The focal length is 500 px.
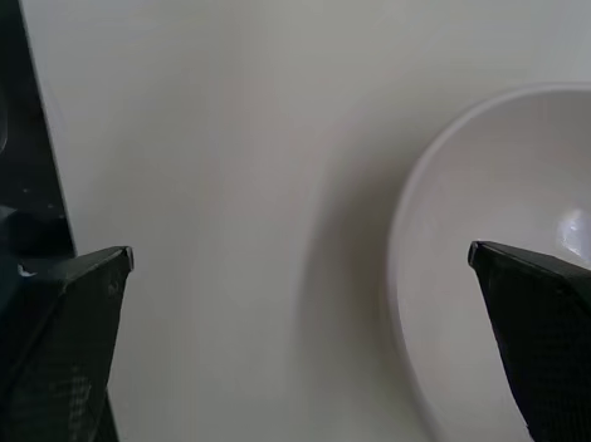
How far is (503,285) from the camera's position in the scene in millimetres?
93

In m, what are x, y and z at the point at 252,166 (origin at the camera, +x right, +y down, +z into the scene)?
(-0.017, -0.022, 0.196)

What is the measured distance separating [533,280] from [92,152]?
0.538 feet

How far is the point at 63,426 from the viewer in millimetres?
67

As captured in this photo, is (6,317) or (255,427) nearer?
(6,317)

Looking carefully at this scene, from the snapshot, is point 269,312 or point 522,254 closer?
point 522,254

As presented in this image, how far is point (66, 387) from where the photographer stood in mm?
68

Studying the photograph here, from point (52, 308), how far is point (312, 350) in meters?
0.115

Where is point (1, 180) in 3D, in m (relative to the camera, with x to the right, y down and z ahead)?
(-0.222, -0.031, 0.364)

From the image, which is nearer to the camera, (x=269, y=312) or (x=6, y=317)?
(x=6, y=317)

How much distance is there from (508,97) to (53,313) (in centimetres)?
14.4

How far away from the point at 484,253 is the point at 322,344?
8.3 centimetres

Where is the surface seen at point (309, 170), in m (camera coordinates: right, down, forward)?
(0.006, -0.020, 0.197)

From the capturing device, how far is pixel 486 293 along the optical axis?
101 mm

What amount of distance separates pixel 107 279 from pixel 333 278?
0.342ft

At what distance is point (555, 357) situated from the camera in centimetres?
7.6

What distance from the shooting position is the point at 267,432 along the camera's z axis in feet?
0.524

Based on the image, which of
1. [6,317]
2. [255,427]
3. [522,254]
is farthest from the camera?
[255,427]

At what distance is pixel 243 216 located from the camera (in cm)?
18.7

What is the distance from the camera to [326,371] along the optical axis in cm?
16.7

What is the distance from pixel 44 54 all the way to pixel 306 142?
117 millimetres

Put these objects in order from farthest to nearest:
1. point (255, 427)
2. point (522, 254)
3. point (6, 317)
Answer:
point (255, 427) > point (522, 254) > point (6, 317)

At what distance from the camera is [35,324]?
0.063 meters
